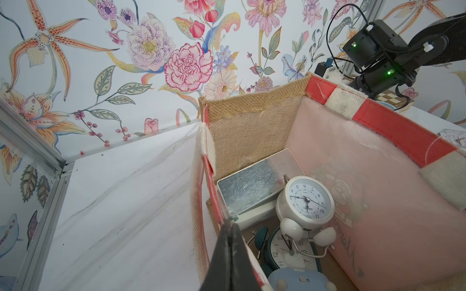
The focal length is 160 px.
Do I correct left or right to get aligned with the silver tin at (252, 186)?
right
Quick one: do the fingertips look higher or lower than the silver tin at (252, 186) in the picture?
lower
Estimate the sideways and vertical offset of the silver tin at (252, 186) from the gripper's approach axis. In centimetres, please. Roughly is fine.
4 right and 10 down
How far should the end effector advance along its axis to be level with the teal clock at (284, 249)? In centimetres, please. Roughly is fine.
8
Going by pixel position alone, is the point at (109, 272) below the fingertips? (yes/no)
yes
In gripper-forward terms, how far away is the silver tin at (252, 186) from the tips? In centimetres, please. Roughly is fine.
16
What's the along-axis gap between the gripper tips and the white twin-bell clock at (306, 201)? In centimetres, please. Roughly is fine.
11
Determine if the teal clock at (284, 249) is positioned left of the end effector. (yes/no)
no
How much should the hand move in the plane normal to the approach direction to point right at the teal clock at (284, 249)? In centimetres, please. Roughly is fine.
8 right and 15 down
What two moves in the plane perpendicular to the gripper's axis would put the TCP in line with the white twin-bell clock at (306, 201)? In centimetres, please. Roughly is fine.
11 right and 9 down
